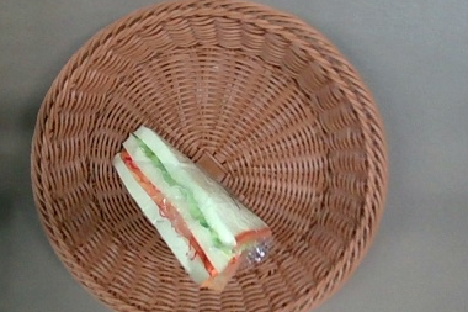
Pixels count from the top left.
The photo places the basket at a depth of 16 inches.
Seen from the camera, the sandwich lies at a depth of 13 inches.
